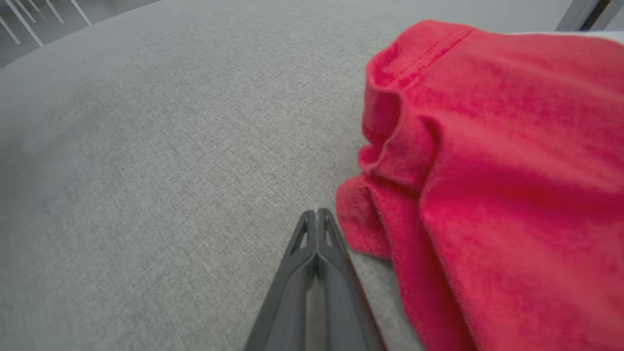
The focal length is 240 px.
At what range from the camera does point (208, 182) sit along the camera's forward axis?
13.6 centimetres

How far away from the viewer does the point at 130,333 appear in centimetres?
9.7

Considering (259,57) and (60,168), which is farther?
(259,57)

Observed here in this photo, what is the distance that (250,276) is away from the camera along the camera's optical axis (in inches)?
4.06

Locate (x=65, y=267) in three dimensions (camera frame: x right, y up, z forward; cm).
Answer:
(-12.7, -3.9, 11.8)

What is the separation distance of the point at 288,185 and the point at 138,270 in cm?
8.3

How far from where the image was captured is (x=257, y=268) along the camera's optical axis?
10.5 cm

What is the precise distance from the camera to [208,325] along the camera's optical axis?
95mm

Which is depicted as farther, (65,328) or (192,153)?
(192,153)

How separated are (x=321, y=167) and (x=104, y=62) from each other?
0.964 feet

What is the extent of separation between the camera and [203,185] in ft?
0.44

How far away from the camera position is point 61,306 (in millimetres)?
107

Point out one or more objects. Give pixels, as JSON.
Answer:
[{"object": "garment", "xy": [487, 170]}]

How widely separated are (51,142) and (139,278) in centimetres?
16.4

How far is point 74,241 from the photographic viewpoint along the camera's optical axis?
0.13m

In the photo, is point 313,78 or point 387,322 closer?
point 387,322

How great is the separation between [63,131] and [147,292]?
0.18 metres

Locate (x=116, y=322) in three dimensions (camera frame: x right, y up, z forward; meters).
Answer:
(-0.085, -0.056, 0.100)
